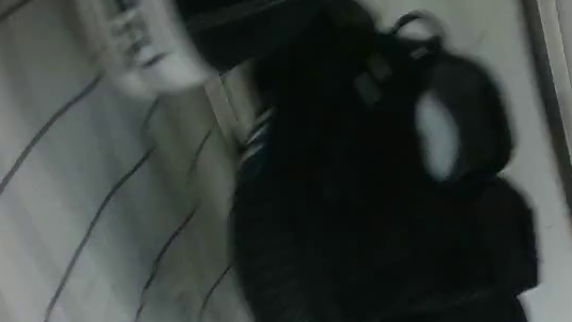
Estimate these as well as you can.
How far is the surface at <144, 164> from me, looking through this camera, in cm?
Roughly 53.9 cm from the viewpoint.
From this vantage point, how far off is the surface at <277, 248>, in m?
Estimated at 0.391 m.
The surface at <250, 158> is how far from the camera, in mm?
Roughly 410 mm.
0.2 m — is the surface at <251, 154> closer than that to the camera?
No.
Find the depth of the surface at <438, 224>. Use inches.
The depth is 15.3 in.
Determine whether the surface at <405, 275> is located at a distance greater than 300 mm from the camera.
Yes.
